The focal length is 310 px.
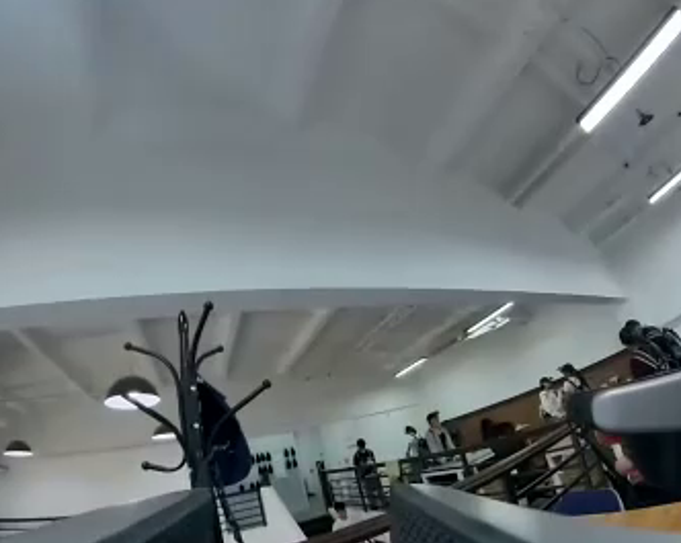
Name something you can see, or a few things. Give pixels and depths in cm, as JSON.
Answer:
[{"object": "rack", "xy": [193, 396], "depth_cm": 59.8}]

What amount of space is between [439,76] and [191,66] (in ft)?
5.944

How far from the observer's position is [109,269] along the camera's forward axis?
1.165m

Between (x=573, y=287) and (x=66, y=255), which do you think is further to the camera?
(x=573, y=287)

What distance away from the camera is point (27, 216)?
44.72 inches

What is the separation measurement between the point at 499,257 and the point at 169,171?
8.430ft

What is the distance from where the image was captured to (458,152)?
298.3 cm

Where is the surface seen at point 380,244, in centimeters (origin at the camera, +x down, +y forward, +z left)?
(-17.1, 198.6, -25.2)

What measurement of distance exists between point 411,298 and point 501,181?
7.656 feet

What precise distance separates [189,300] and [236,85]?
1594mm

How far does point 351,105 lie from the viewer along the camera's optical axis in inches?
93.36

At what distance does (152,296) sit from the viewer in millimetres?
1180

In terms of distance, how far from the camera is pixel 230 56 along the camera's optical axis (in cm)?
183.1

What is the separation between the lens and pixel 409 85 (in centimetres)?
235.6

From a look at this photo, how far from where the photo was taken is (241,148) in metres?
2.013

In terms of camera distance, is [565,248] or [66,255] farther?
[565,248]

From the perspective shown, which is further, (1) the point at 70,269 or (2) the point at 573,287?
(2) the point at 573,287

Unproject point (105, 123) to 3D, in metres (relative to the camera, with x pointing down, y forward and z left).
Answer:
(-1.068, 1.706, 1.510)
